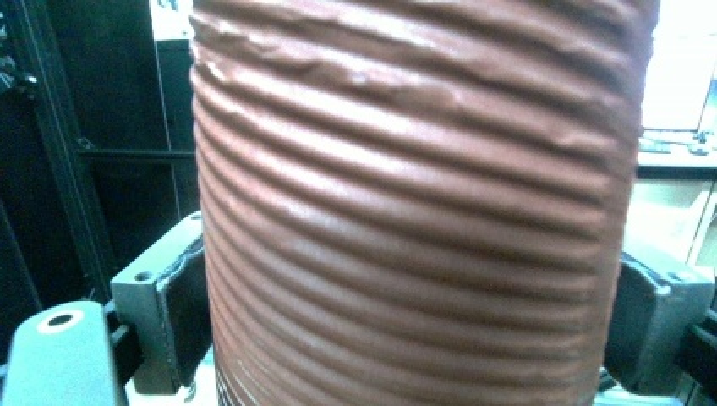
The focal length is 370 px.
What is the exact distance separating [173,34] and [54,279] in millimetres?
883

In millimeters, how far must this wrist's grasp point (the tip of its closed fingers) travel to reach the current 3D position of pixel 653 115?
1870

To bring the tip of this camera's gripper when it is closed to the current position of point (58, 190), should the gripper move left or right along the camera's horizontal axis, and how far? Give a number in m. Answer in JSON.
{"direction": "left", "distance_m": 0.972}

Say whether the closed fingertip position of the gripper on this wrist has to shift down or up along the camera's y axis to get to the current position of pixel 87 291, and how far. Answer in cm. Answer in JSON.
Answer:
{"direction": "down", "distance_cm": 31.2}

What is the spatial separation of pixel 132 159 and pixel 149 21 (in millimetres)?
424

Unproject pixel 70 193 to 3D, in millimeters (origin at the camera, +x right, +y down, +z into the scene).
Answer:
(-920, -28, 1167)

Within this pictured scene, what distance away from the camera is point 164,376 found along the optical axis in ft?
0.23

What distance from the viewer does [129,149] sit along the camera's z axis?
1.18 meters

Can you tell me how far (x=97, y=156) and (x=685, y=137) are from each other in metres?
2.19

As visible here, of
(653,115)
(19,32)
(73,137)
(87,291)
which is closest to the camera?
(19,32)

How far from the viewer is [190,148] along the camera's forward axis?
1162mm

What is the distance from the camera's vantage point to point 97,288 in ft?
4.20

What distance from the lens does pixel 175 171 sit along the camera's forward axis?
1.19 metres

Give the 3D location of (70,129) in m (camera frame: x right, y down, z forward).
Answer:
(-0.893, -0.227, 1.132)

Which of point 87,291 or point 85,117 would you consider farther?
point 87,291

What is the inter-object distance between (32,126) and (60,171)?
147 millimetres

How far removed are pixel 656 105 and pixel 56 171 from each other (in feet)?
7.25

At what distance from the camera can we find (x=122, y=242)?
4.226 feet

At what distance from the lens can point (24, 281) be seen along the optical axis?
3.657 ft

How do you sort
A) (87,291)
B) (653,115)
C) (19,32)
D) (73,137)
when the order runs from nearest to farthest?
(19,32), (73,137), (87,291), (653,115)

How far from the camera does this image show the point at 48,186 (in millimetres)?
1145

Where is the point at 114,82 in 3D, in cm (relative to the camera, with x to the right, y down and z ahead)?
(-75.0, -37.1, 112.4)

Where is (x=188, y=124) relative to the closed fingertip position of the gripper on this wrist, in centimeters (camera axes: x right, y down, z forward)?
(-53.6, -25.0, 103.0)

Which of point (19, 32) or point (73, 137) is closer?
point (19, 32)

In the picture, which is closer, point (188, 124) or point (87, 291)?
point (188, 124)

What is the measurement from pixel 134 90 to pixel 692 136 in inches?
81.59

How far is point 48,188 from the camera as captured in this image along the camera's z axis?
1146 millimetres
